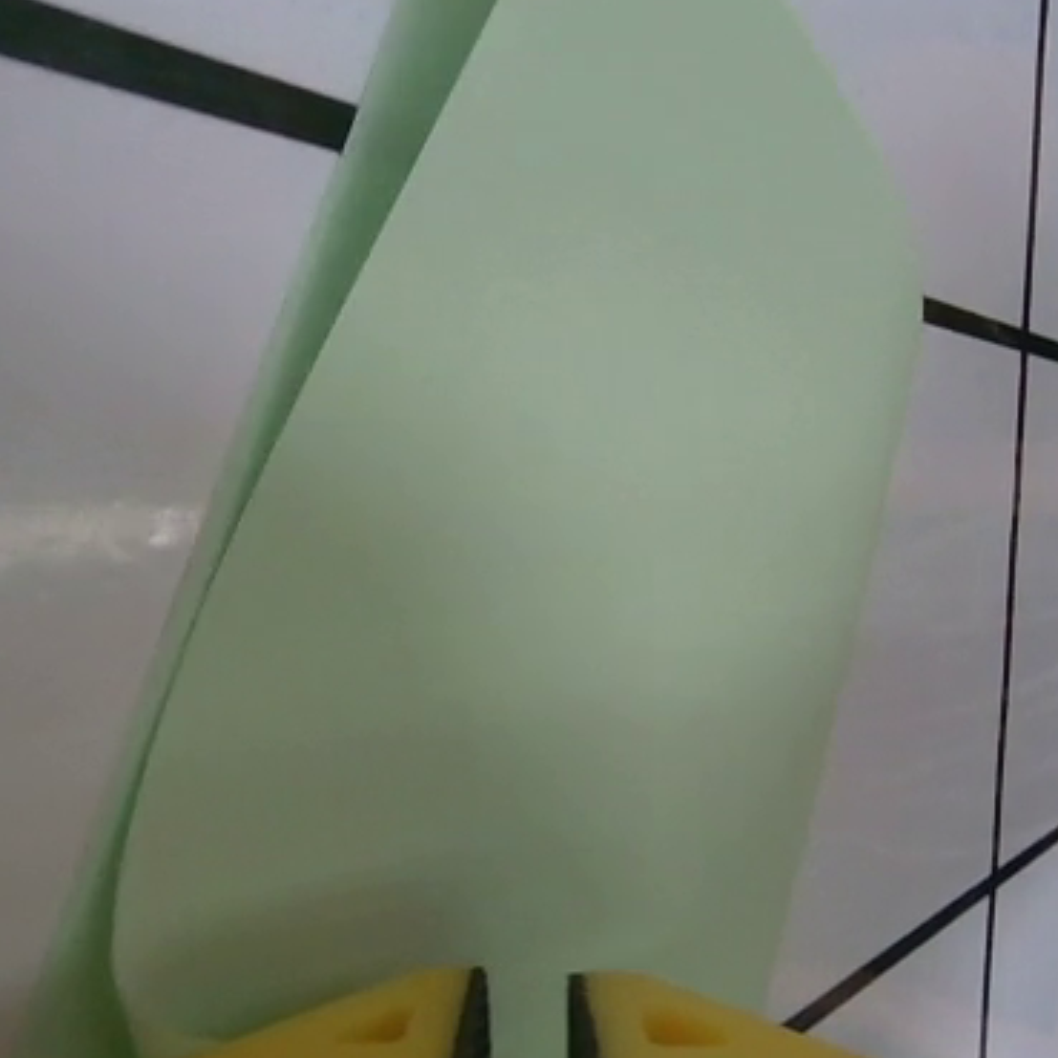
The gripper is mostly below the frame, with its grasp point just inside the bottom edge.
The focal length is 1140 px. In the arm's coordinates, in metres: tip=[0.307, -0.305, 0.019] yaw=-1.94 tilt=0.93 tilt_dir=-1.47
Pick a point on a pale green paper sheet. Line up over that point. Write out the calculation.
Pale green paper sheet: pixel (511, 623)
Spot straight below the gripper: (437, 987)
Gap right in the image ≈ 0.010 m
Gap up in the image ≈ 0.032 m
Image right, in the arm's axes = (cos(yaw), sin(yaw)) = (cos(-1.94), sin(-1.94)) = (-0.361, -0.933)
Image up, in the arm's axes = (-sin(yaw), cos(yaw)) = (0.933, -0.361)
Move = gap right * image right + gap up * image up = 0.010 * (-0.361, -0.933) + 0.032 * (0.933, -0.361) = (0.026, -0.021) m
Target = tip + move = (0.307, -0.305) + (0.026, -0.021) = (0.333, -0.326) m
Distance to move = sqrt(0.026^2 + (-0.021)^2) = 0.033 m
Lined up already (within 0.02 m)? 0.033 >= 0.02, so no
